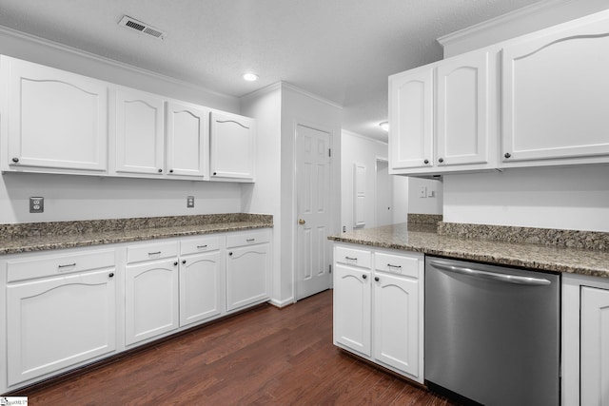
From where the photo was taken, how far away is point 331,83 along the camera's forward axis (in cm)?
306

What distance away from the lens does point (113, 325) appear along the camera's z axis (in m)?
2.06

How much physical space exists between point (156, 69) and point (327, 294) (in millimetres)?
3137

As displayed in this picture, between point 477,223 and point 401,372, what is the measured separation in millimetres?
1161

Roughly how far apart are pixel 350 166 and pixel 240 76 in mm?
2819

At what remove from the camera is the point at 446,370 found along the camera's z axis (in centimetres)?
163

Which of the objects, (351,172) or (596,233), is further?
(351,172)

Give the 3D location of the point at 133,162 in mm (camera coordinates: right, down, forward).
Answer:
(-1479, -354, 2422)

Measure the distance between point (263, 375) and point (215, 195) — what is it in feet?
6.72

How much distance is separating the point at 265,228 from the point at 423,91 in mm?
2033

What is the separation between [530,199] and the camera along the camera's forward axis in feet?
6.01

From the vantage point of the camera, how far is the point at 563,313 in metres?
1.28

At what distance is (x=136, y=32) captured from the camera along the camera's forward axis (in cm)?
212

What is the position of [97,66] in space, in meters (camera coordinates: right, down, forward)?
(-1.84, -1.22, 2.49)

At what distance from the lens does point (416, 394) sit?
1718mm

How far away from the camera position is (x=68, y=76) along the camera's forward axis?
207 centimetres

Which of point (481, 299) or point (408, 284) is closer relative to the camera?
point (481, 299)

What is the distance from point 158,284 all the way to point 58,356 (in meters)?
0.71

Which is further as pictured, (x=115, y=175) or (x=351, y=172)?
(x=351, y=172)

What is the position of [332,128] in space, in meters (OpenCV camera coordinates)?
(0.37, -0.98, 3.69)

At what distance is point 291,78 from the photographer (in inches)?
116

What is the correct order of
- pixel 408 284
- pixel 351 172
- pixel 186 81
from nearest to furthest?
pixel 408 284 < pixel 186 81 < pixel 351 172

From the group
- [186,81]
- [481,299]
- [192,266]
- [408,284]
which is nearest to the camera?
[481,299]
